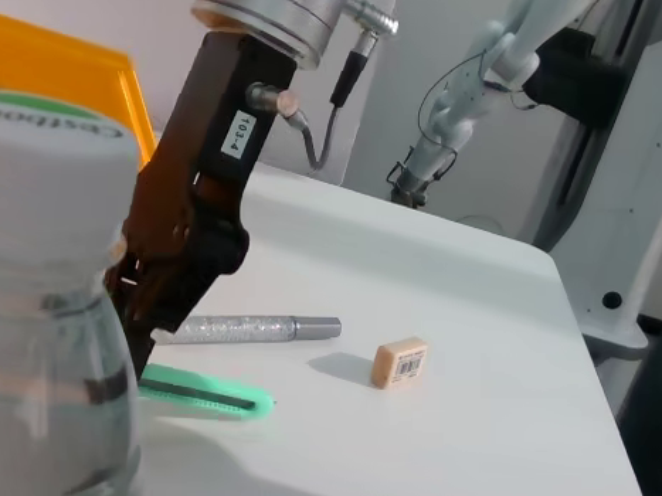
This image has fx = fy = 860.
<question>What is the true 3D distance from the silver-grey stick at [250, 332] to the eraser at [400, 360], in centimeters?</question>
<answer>8.2 centimeters</answer>
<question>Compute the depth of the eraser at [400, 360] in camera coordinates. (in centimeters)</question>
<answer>46.3 centimeters</answer>
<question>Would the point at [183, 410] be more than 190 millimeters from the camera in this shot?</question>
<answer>Yep</answer>
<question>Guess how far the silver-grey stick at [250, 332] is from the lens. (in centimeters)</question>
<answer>46.7 centimeters</answer>
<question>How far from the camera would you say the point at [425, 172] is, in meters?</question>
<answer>1.961 meters</answer>
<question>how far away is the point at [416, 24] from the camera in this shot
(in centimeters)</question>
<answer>227.7 centimeters</answer>
